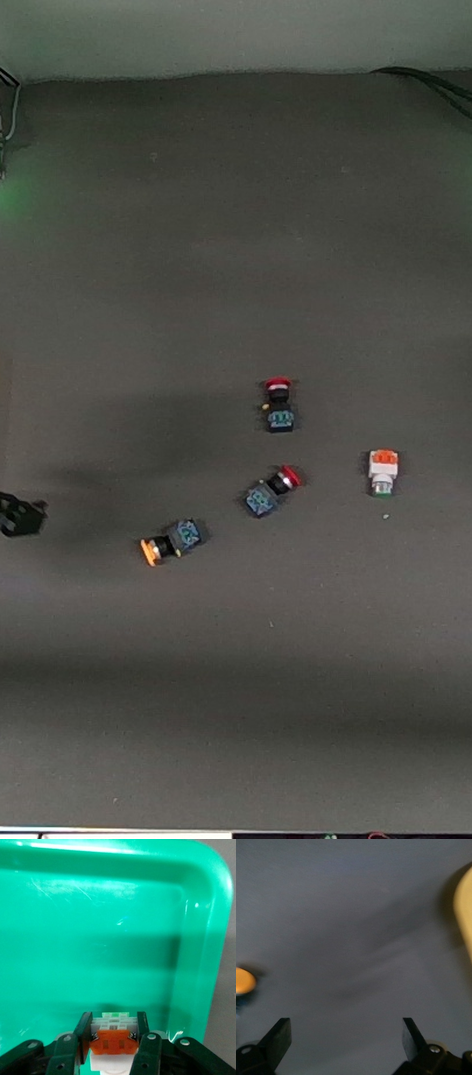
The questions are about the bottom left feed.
Question: i need the depth for the button at pixel <112, 1040>
Answer in a sentence.
Answer: The depth is 14.0 cm.

Question: quick q: the point at <61, 1020> farther from cam than the point at <110, 861>? Write 1 for yes and 0 for no.
Answer: 1

Question: How far off is the point at <99, 1037> from whoever took this picture? Tell me briefly.
Answer: About 14.0 cm from the camera.

Question: The point at <231, 975> and the point at <82, 866>: which of them is farther from the lens? Answer in a sentence.
Answer: I'd go with the point at <231, 975>.

Question: depth from camera for the point at <89, 1024>
Answer in a sentence.
Answer: The camera is 14.5 cm from the point at <89, 1024>.

Question: Tell me the distance from the viewpoint to the point at <118, 874>. Answer in a sentence.
Answer: It's roughly 15.2 cm from the lens.

